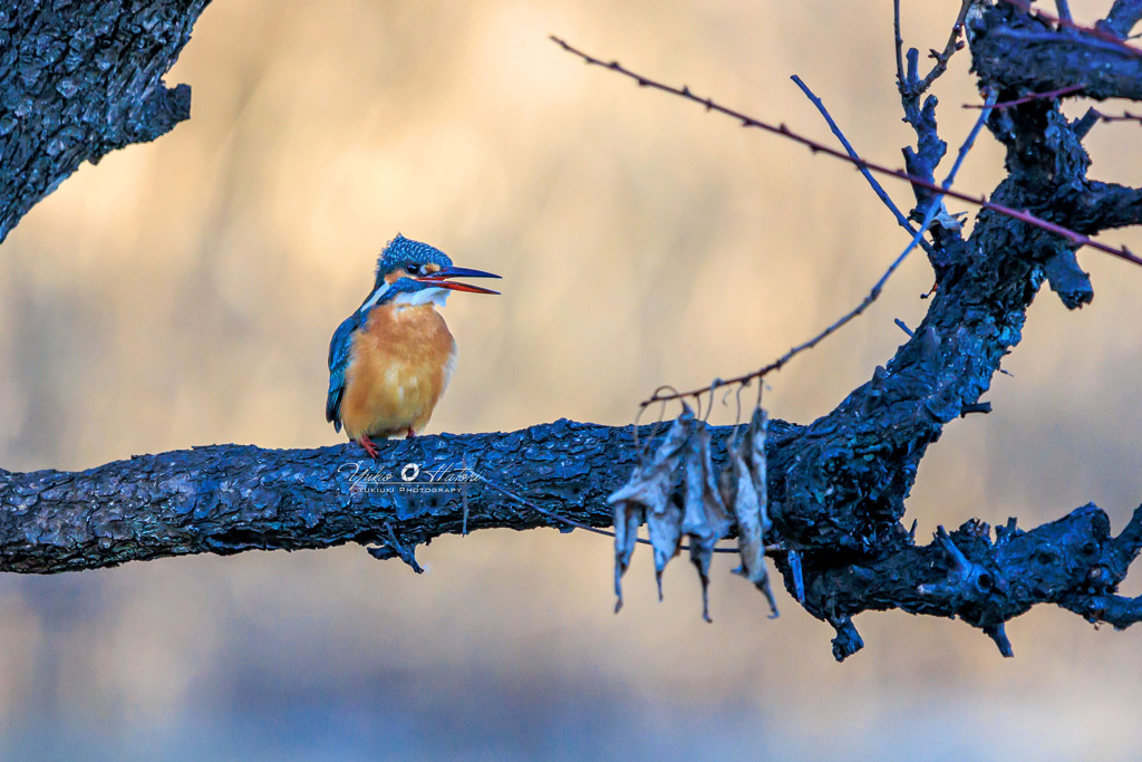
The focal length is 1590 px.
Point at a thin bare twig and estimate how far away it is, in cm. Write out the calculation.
Position in the image: (874, 288)
Endpoints: (642, 405), (995, 96)
Apparent size = sqrt((995 - 642)**2 + (405 - 96)**2) = 469 px
True size ~ 20.5 cm
Distance from the camera = focal length * true size / apparent size = 1590 * 20.5 / 469 = 69.5 cm
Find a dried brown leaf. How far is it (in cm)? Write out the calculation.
Position in the image: (649, 504)
Endpoints: (615, 609), (683, 406)
Apparent size = sqrt((683 - 615)**2 + (609 - 406)**2) = 214 px
True size ~ 10.4 cm
Distance from the camera = focal length * true size / apparent size = 1590 * 10.4 / 214 = 77.3 cm
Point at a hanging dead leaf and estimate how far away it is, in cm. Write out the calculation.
Position in the image: (751, 504)
Endpoints: (755, 411), (771, 616)
Apparent size = sqrt((771 - 755)**2 + (616 - 411)**2) = 206 px
True size ~ 9.9 cm
Distance from the camera = focal length * true size / apparent size = 1590 * 9.9 / 206 = 76.4 cm
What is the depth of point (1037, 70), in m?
0.751
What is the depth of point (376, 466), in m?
0.985
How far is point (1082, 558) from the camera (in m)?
0.861
